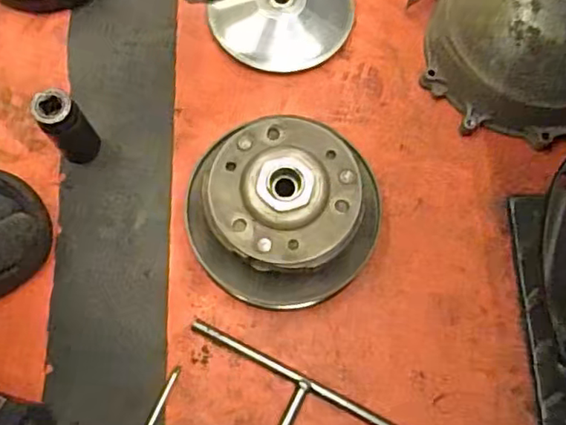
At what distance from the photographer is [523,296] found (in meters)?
0.49

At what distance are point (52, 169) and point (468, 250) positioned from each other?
0.36 m

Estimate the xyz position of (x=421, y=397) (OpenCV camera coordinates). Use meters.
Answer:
(0.108, 0.144, 0.461)

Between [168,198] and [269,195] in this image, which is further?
[168,198]

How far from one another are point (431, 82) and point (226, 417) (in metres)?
0.34

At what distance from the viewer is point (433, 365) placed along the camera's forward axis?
46.9 centimetres

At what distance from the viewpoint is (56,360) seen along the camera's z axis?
1.524 feet

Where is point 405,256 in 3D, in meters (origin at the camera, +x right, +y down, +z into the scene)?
(0.104, 0.037, 0.497)

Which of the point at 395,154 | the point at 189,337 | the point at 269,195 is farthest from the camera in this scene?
the point at 395,154

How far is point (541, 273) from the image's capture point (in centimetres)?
48.1

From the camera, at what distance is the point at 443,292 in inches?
19.22

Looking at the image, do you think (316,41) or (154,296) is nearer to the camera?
(154,296)

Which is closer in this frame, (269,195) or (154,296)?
(269,195)

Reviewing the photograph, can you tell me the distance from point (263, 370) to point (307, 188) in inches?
6.04

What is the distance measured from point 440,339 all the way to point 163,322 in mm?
224

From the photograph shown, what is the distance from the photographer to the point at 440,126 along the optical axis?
0.53 metres

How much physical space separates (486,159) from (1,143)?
1.403ft

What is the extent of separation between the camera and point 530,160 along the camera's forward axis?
1.693 ft

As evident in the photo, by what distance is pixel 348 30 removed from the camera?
1.804 ft

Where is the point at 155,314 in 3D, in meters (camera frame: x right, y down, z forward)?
(-0.104, 0.083, 0.482)

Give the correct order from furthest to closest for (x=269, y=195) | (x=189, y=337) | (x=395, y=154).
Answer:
(x=395, y=154)
(x=189, y=337)
(x=269, y=195)

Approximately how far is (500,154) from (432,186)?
68 millimetres

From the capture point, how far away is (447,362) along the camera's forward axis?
47.0 cm
